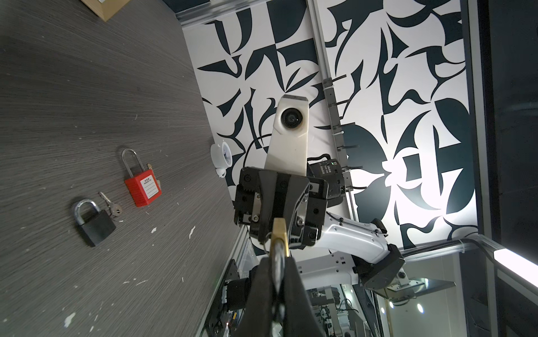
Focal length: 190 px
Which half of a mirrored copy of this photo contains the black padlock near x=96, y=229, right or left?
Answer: right
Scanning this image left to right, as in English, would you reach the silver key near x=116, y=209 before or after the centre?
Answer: before
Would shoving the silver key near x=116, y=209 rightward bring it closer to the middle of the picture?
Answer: yes
